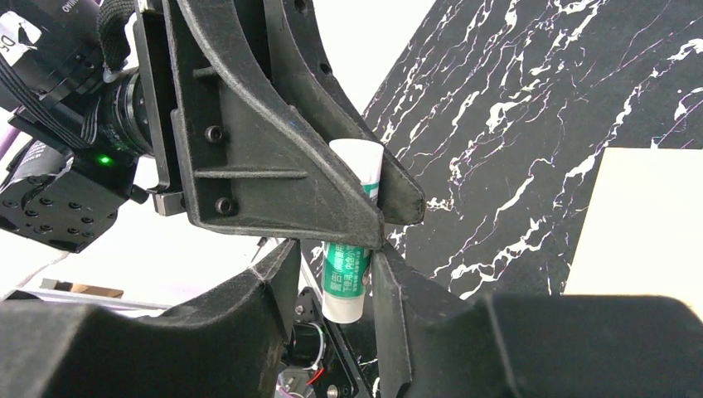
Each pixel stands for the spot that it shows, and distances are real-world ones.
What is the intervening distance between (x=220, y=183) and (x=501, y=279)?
1.017 ft

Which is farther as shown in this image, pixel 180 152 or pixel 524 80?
pixel 524 80

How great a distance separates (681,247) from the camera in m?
0.266

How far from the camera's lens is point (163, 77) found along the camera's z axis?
0.145 m

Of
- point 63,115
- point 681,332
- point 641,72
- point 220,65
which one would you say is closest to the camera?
point 681,332

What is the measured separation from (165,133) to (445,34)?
512 millimetres

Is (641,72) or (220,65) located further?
(641,72)

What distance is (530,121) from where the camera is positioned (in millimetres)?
395

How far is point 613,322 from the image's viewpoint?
1.28 inches

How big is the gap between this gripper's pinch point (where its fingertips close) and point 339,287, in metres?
0.019

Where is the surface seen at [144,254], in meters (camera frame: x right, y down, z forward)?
(-0.397, 0.098, 0.683)

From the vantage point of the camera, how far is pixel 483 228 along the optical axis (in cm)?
39.7

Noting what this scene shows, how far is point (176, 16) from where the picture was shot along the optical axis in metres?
0.127

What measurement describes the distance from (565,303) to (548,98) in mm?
422

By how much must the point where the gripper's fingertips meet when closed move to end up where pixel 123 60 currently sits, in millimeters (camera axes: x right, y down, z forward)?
(-111, -91, 36)

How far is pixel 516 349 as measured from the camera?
0.031 m

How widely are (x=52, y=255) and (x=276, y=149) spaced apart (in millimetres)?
212

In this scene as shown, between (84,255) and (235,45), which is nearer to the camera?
(235,45)

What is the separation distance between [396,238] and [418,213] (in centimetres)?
35.8

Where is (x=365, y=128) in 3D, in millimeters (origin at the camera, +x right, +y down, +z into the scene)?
(5, -31, 149)

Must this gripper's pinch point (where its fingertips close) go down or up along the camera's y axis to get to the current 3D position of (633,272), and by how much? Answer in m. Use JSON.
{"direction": "down", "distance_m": 0.038}

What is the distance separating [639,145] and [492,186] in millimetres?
137

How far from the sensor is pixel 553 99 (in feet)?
1.258

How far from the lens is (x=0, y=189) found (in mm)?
206

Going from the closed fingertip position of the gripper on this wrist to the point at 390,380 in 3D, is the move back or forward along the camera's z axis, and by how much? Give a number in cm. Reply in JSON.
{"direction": "back", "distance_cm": 6.3}

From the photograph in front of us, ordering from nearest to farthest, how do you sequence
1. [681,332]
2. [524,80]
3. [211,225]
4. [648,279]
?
[681,332] < [211,225] < [648,279] < [524,80]

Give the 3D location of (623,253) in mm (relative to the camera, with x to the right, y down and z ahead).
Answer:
(222, 41, 290)
